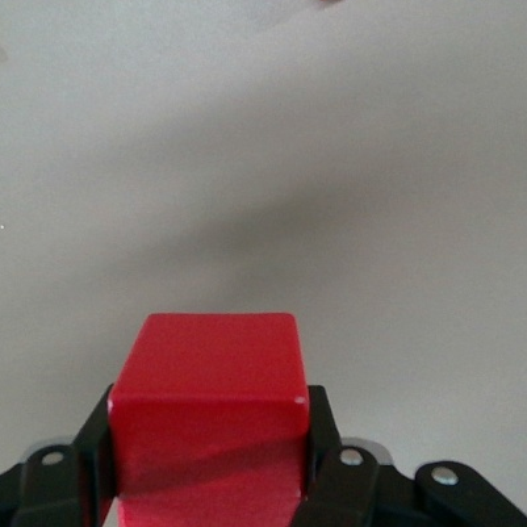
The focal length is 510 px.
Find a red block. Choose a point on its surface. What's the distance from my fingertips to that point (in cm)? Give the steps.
Where the fingertips would meet: pixel (215, 411), depth ~ 16.4 cm
Red block: pixel (209, 415), depth ~ 12.3 cm
Ahead = object depth - fingertip depth = 12.3 - 16.4 = -4.1 cm
Right of the fingertips ~ 0.1 cm
Down from the fingertips ~ -1.5 cm
Straight-line distance = sqrt(ahead**2 + right**2 + down**2) = sqrt((-4.1)**2 + 0.1**2 + (-1.5)**2) = 4.4 cm
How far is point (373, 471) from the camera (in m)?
0.110
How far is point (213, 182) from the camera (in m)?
0.371
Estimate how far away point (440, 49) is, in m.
0.349
